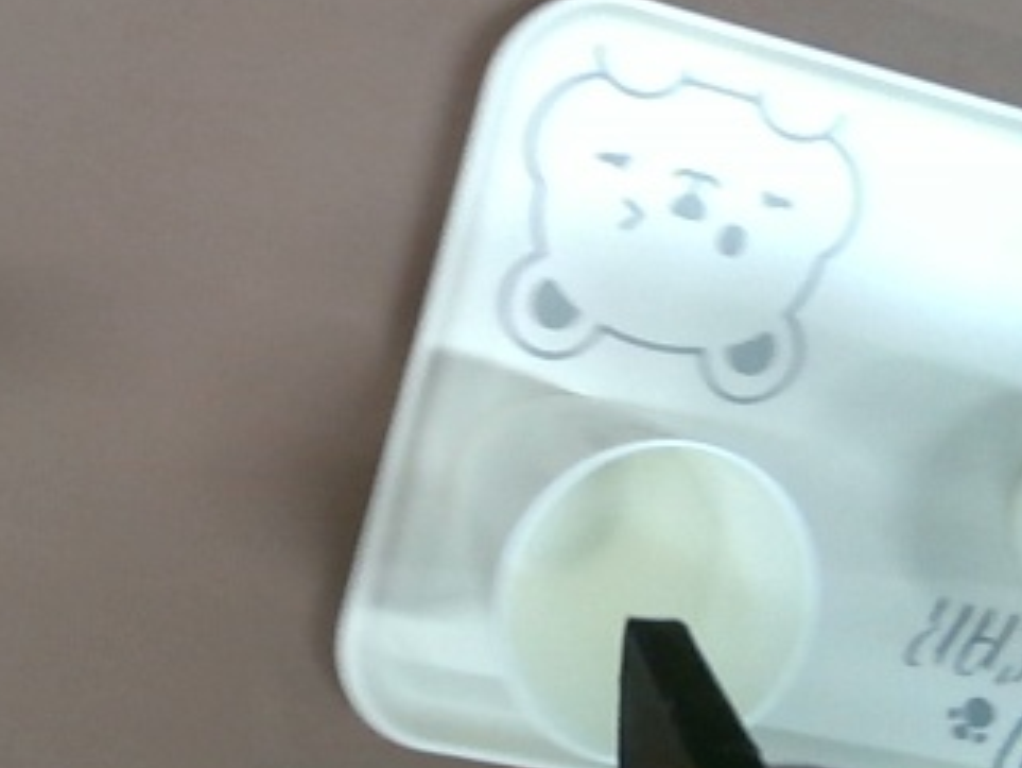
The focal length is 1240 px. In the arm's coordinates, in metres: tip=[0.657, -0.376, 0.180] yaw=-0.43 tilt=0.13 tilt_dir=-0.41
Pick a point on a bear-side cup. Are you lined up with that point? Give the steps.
Bear-side cup: at (657, 572)
Spot straight below the gripper: (212, 388)
Error right in the image: about 0.125 m
Error up in the image: about -0.057 m
Image right, in the arm's axes = (cos(yaw), sin(yaw)) = (cos(-0.43), sin(-0.43)) = (0.909, -0.417)
Image up, in the arm's axes = (-sin(yaw), cos(yaw)) = (0.417, 0.909)
Move = error right * image right + error up * image up = 0.125 * (0.909, -0.417) + (-0.057) * (0.417, 0.909) = (0.090, -0.104) m
New position = tip + move = (0.657, -0.376) + (0.090, -0.104) = (0.747, -0.480) m
Length of the move = sqrt(0.090^2 + (-0.104)^2) = 0.138 m
Lined up (within 0.02 m)? 0.138 >= 0.02, so no
